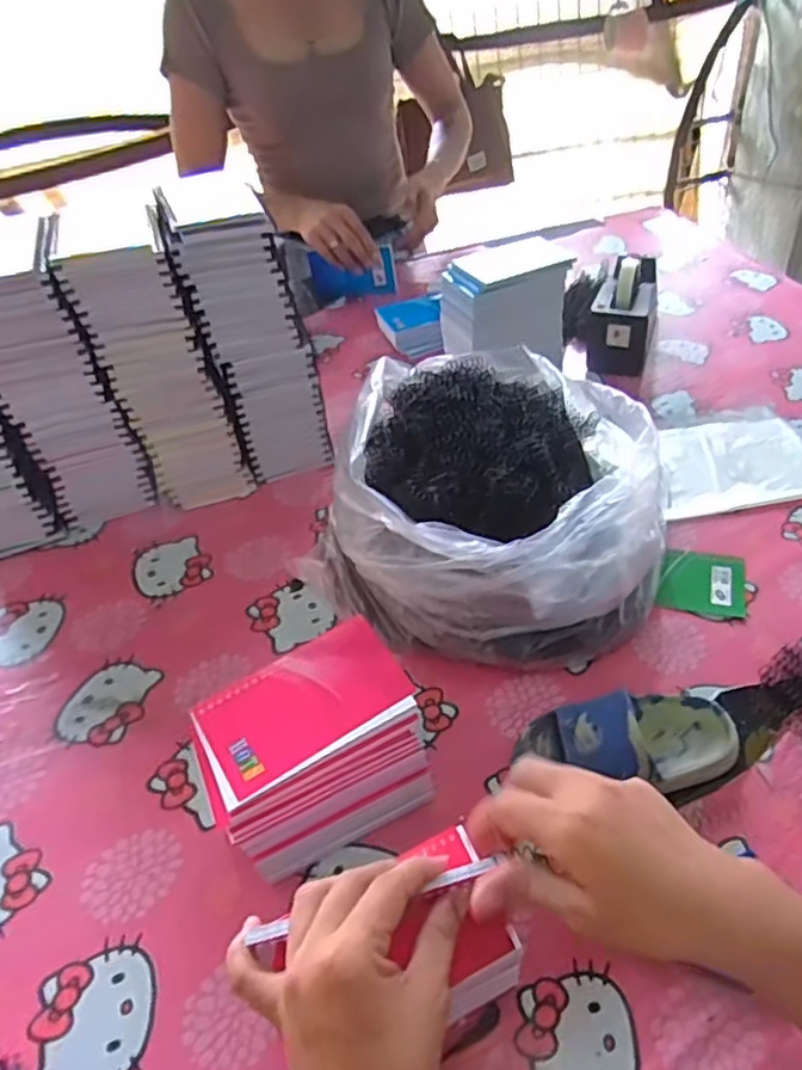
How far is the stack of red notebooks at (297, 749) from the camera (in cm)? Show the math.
Endpoints: (211, 804), (416, 692)
True span: about 17.0 cm
Apparent span = sqrt((416 - 211)^2 + (804 - 692)^2) = 234 px
Focal length: about 710 px
Distance = focal length * true span / apparent span = 710 * 17.0 / 234 = 51.6 cm
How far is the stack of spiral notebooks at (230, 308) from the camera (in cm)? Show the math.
Endpoints: (193, 176), (310, 469)
True span: about 34.4 cm
Apparent span = sqrt((310 - 193)^2 + (469 - 176)^2) = 315 px
Distance = focal length * true span / apparent span = 710 * 34.4 / 315 = 77.5 cm
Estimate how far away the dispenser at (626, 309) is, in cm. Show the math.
Endpoints: (628, 255), (618, 377)
True span: about 17.3 cm
Apparent span = sqrt((628 - 618)^2 + (377 - 255)^2) = 122 px
Distance = focal length * true span / apparent span = 710 * 17.3 / 122 = 100.7 cm
